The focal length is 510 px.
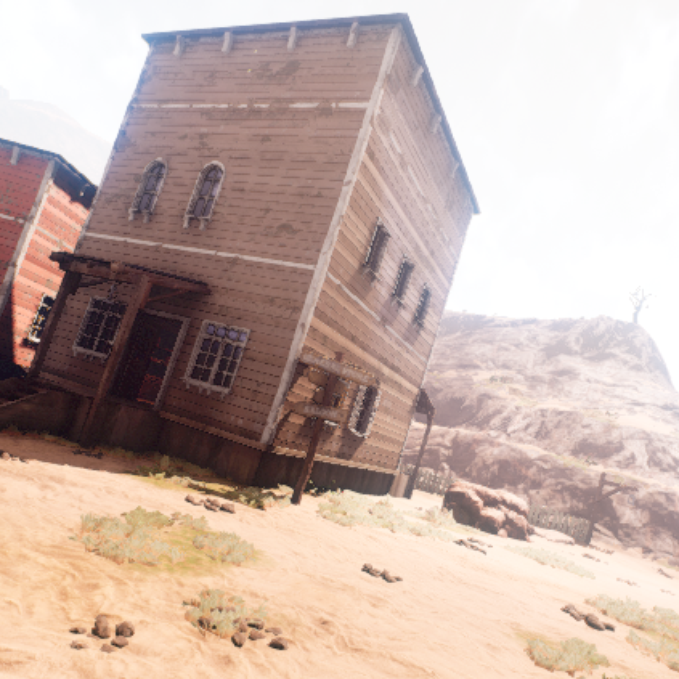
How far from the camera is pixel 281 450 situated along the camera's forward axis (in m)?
11.2

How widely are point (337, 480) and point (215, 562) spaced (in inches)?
348

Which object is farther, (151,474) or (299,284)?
(299,284)

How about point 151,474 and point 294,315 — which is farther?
point 294,315

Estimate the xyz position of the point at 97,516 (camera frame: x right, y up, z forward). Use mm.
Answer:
(-2719, -2029, 5954)

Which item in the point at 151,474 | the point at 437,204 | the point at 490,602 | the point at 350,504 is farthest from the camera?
the point at 437,204

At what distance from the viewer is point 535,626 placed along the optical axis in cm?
634

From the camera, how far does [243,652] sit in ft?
12.1

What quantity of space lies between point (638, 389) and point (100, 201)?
40417 millimetres

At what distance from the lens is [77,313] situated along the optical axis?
14.8m

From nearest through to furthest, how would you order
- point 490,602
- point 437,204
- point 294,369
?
1. point 490,602
2. point 294,369
3. point 437,204

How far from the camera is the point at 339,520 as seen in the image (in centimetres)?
940

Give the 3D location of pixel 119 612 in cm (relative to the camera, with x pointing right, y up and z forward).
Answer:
(-163, -205, 383)

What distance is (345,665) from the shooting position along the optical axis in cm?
384

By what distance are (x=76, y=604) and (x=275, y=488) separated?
804cm

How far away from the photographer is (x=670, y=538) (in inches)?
817

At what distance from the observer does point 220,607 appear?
165 inches

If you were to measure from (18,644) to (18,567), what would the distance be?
4.25 ft

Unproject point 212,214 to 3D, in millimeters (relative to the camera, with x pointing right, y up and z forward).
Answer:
(-3066, 3030, 13603)

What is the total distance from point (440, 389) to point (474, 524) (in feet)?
76.9

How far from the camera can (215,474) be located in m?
11.2

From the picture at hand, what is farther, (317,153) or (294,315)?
(317,153)

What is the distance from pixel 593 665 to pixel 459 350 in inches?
1808
